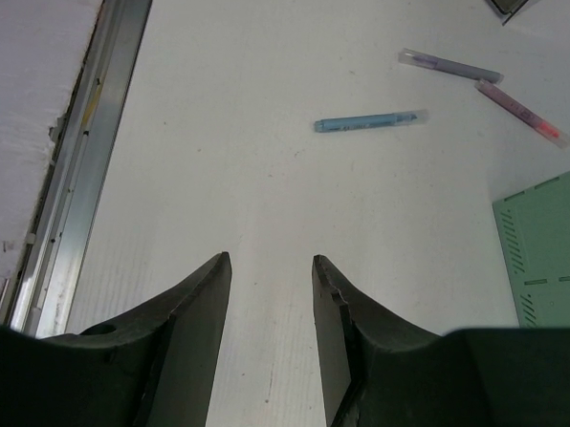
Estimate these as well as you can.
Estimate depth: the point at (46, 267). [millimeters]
284 mm
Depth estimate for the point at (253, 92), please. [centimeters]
35.3 cm
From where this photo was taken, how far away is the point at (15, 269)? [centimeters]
27.1 cm
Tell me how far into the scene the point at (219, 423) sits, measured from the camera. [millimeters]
271 mm
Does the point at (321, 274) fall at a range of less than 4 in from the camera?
no
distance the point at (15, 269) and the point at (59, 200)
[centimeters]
6.2 cm
